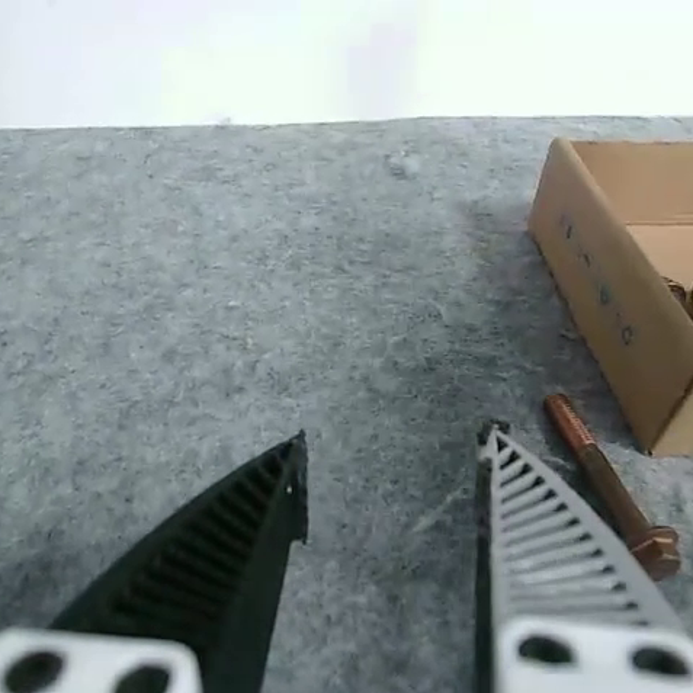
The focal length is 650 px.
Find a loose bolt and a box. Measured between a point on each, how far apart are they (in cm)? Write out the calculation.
Loose bolt: pixel (609, 480), depth ≈ 22.4 cm
Box: pixel (609, 305), depth ≈ 27.0 cm
Difference in the image plane ≈ 6.5 cm
Depth difference = 27.0 - 22.4 = 4.6 cm
Total distance = sqrt(difference in the image plane^2 + depth difference^2) = sqrt(6.5^2 + 4.6^2) = 8.0 cm
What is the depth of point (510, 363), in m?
0.279
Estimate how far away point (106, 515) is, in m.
0.213
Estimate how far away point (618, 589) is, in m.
0.085
